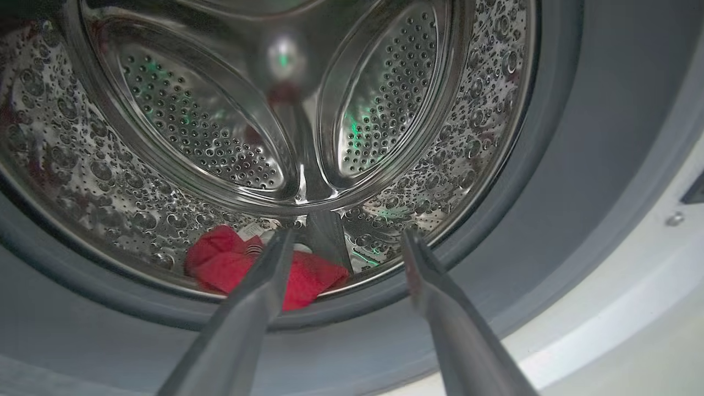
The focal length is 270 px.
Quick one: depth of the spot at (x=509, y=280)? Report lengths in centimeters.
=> Approximately 13.8 cm.
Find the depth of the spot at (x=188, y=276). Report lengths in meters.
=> Approximately 0.204 m.
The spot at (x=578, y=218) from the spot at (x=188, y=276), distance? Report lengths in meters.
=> Approximately 0.245 m.
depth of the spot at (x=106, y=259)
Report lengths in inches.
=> Approximately 6.8 in.
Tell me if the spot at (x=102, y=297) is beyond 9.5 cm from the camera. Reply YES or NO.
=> YES.
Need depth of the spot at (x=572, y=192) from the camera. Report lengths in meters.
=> Approximately 0.116 m.
